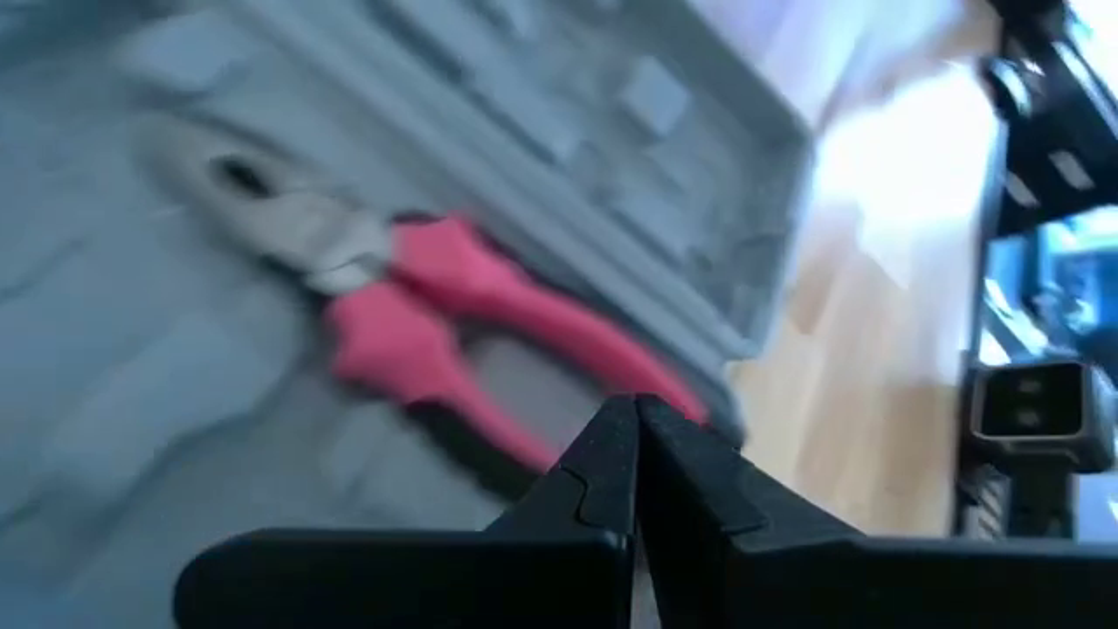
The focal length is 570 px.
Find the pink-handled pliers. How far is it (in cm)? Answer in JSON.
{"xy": [409, 276], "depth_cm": 14.0}
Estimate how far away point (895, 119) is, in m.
0.34
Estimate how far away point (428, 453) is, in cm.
14.1
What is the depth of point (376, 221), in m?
0.14
